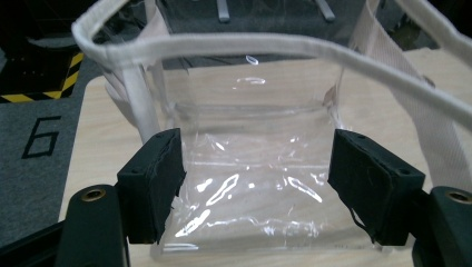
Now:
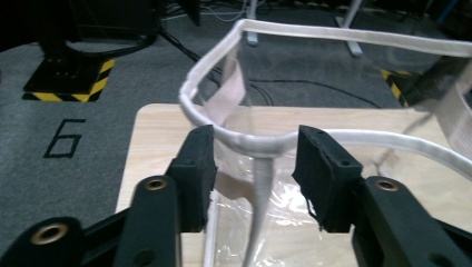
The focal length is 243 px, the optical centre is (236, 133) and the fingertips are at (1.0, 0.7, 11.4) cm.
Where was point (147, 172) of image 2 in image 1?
[98, 139]
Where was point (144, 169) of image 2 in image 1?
[95, 137]
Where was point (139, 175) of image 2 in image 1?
[90, 143]
